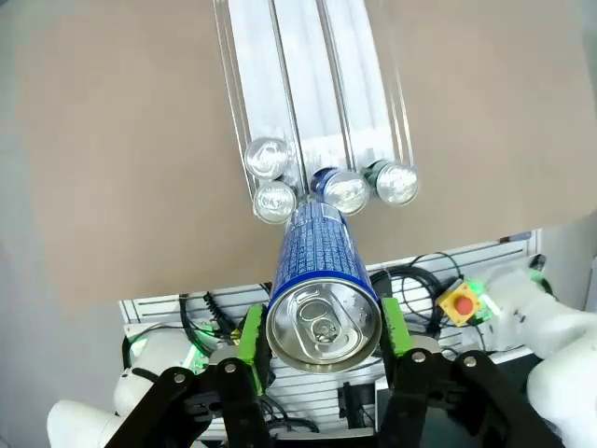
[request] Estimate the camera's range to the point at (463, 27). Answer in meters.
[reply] 0.451
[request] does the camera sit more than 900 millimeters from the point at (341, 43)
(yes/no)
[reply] no
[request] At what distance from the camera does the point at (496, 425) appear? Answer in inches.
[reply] 3.1
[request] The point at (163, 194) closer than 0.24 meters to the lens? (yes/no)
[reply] no
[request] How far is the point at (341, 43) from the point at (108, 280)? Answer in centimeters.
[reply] 59.2
